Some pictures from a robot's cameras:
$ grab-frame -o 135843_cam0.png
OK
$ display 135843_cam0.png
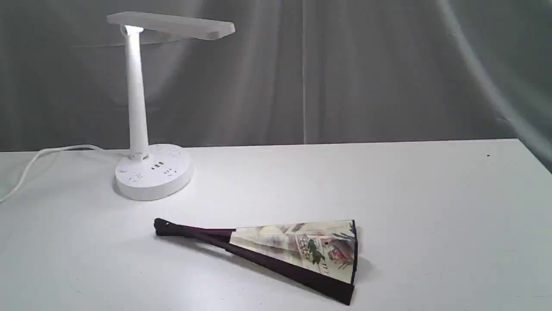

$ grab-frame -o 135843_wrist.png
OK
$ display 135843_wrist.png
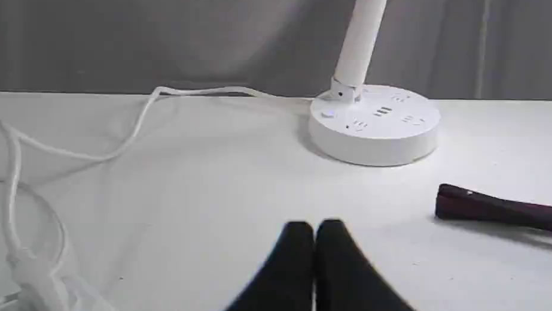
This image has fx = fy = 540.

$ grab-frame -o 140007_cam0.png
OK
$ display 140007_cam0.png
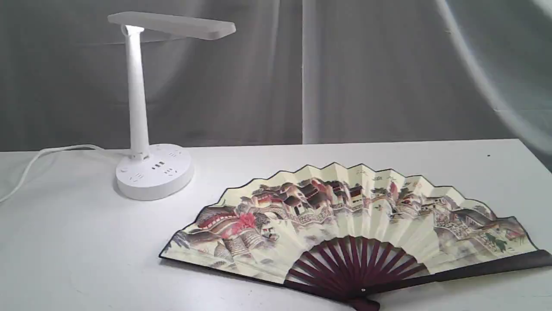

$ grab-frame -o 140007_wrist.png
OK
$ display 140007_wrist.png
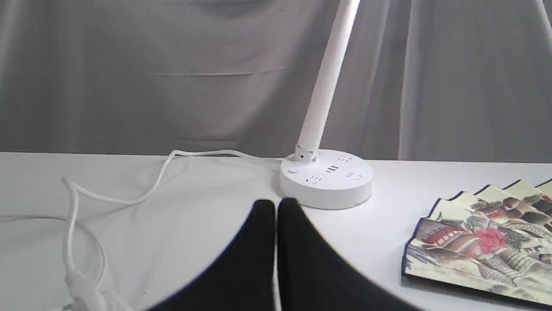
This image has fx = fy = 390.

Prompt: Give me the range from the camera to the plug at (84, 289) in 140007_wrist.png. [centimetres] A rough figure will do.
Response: 32 cm

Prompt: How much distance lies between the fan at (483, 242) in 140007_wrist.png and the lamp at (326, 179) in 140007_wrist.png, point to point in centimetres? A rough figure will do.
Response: 21 cm

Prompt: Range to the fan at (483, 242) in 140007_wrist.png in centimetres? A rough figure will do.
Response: 47 cm

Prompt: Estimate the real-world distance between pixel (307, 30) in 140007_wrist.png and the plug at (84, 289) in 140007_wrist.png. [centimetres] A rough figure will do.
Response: 118 cm

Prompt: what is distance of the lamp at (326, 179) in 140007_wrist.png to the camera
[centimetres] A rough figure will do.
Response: 57 cm

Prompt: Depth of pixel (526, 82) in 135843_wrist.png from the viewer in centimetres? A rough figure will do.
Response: 139 cm

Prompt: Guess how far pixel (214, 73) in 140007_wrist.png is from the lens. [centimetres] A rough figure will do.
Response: 145 cm

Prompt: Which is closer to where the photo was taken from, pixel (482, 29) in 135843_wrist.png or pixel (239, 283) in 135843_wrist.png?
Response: Pixel (239, 283) in 135843_wrist.png

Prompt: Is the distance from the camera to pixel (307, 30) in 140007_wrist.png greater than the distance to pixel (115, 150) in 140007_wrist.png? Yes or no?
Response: No

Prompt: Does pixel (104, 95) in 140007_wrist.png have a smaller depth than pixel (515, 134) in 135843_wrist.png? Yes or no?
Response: No

